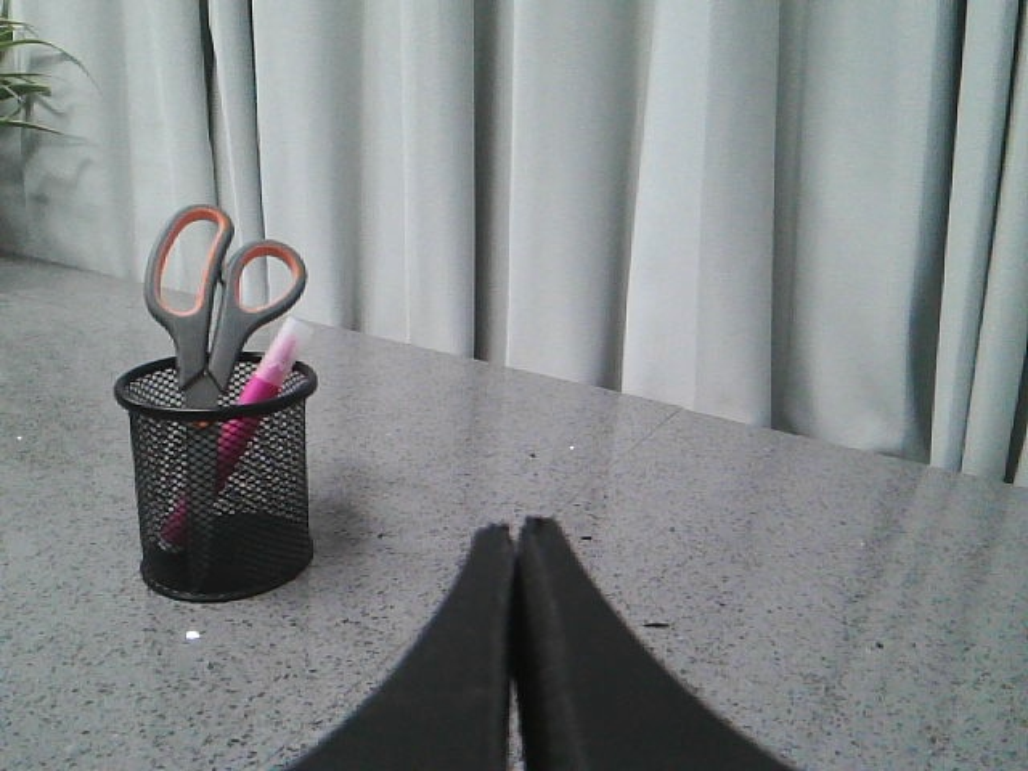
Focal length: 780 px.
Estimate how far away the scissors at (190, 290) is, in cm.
39.3
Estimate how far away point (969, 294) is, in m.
0.561
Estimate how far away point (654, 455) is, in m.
0.569
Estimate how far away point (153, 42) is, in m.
0.859
